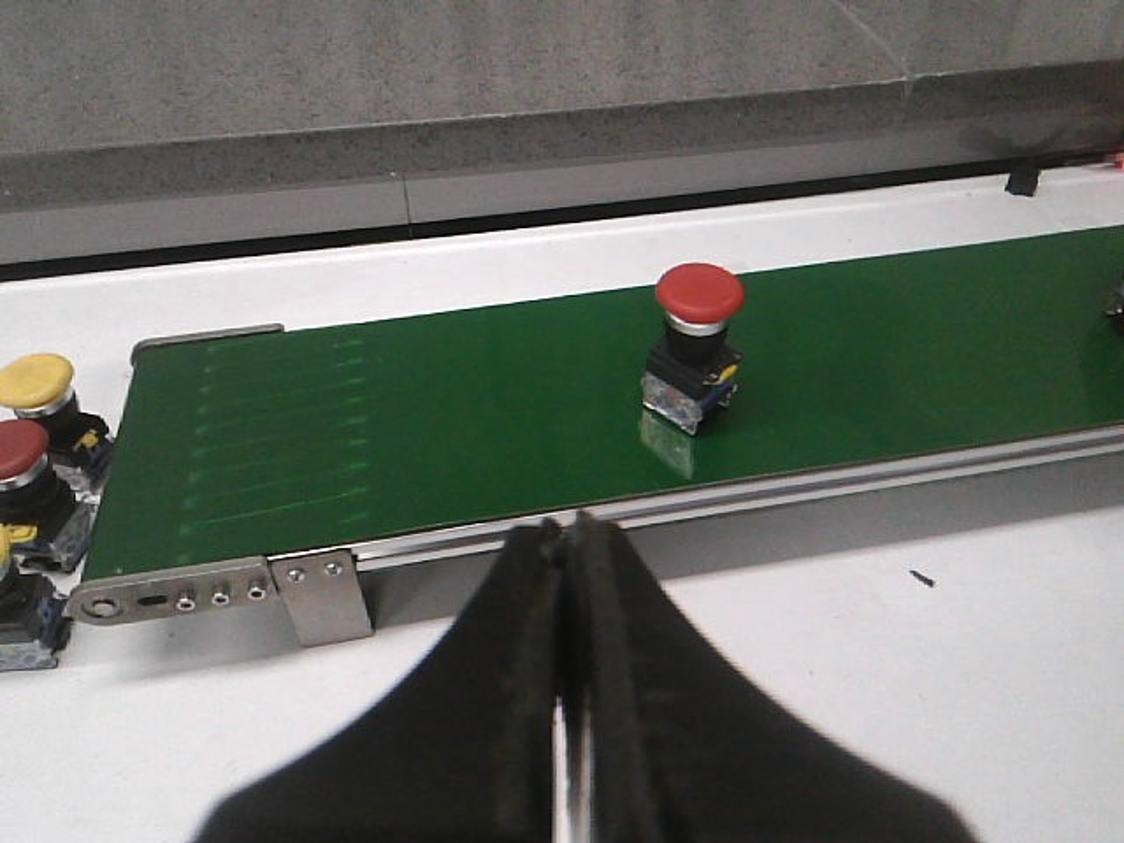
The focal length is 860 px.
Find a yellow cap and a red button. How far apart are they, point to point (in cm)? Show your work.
Yellow cap: pixel (37, 378), depth ≈ 44.1 cm
Red button: pixel (705, 294), depth ≈ 38.8 cm
Gap in the image plane ≈ 33.1 cm
Depth gap = 44.1 − 38.8 = 5.3 cm
Total distance = √(gap in the image plane² + depth gap²) = √(33.1² + 5.3²) = 33.5 cm
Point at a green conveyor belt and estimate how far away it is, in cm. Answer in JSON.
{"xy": [271, 443], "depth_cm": 41.6}
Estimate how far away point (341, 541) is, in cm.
37.4
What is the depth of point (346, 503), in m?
0.39
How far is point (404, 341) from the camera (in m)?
0.47
